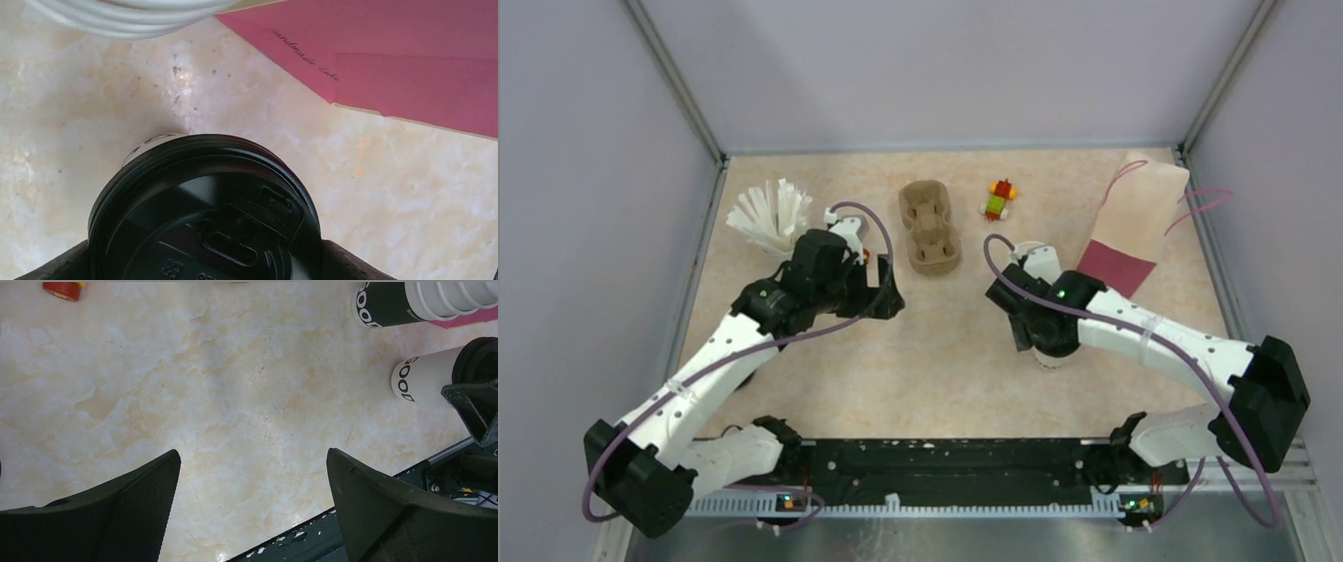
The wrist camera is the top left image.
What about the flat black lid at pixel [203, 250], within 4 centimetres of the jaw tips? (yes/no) yes
